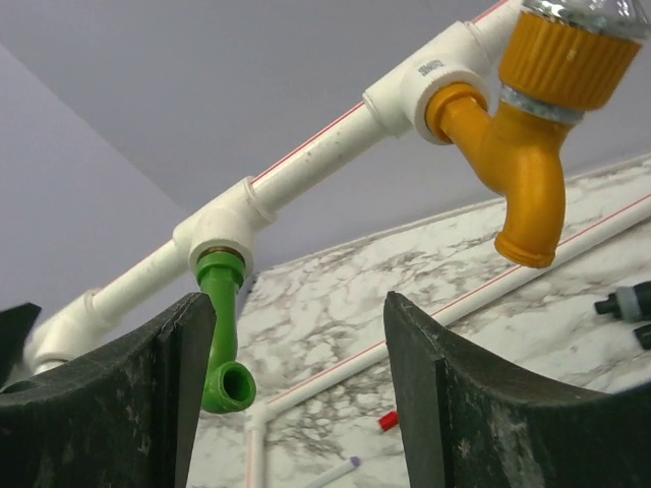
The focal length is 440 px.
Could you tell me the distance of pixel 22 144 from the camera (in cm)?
74.7

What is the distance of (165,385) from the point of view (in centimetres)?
10.0

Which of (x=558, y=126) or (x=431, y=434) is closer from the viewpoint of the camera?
(x=431, y=434)

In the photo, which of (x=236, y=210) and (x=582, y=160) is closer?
(x=236, y=210)

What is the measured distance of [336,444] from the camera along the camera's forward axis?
58.4cm

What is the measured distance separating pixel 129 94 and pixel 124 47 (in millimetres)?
92

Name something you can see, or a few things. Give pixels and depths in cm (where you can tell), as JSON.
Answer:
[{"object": "orange faucet", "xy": [525, 153], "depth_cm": 15.0}, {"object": "green faucet", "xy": [223, 336]}, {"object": "small red cap", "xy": [387, 420], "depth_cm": 55.2}, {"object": "black fitting", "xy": [637, 302], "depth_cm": 45.0}]

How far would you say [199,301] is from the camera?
0.13 meters

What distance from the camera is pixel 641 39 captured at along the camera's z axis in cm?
12.9

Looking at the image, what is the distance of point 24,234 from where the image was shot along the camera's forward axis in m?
0.71

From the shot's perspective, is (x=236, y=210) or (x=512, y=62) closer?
(x=512, y=62)

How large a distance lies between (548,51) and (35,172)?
0.85 meters

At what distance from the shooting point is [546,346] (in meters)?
0.51

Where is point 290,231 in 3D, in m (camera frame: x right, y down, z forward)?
(-0.076, -0.027, 0.943)

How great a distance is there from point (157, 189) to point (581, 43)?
930mm

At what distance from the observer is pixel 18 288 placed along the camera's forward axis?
0.68m

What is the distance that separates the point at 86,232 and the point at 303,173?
68.9cm

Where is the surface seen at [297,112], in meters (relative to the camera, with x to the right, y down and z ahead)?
(-0.046, -0.214, 0.719)
